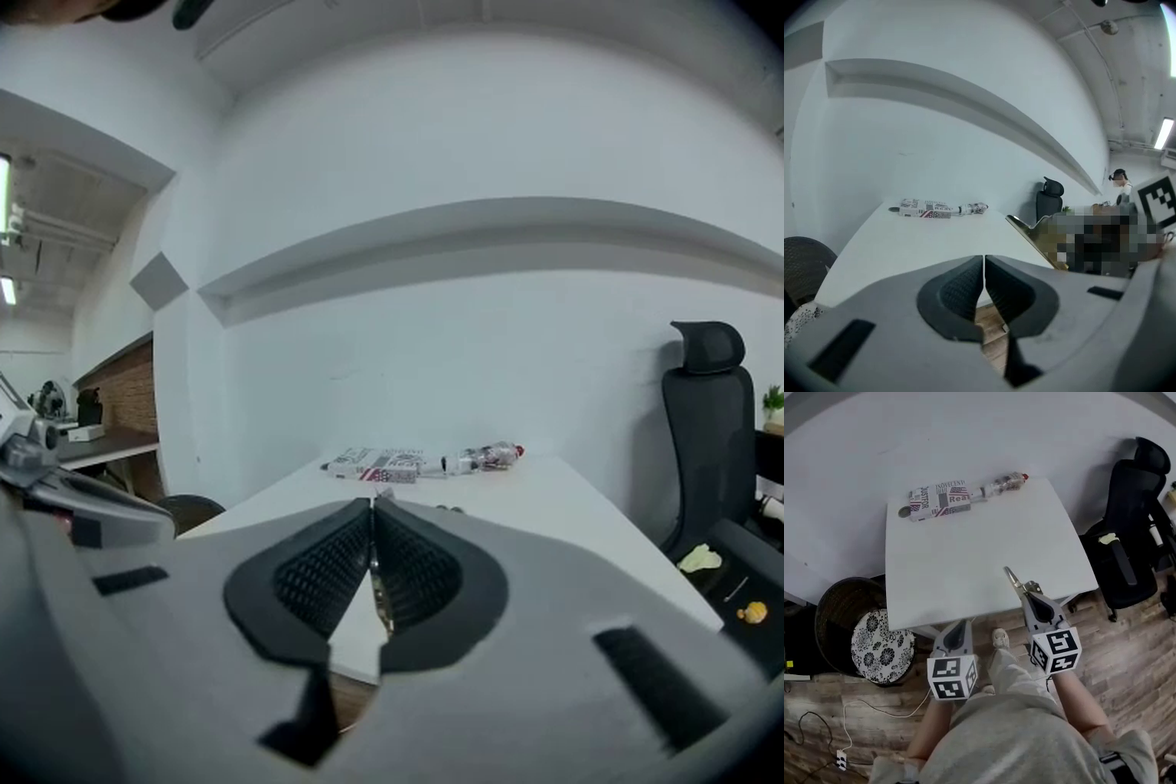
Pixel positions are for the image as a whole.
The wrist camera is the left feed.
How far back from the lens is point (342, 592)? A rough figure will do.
7 cm

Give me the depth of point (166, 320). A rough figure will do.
79 cm

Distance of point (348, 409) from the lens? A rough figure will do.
79 cm

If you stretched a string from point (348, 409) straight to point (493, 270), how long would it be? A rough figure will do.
66 cm

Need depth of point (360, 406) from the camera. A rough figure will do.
78 cm

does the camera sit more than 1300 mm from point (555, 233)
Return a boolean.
False

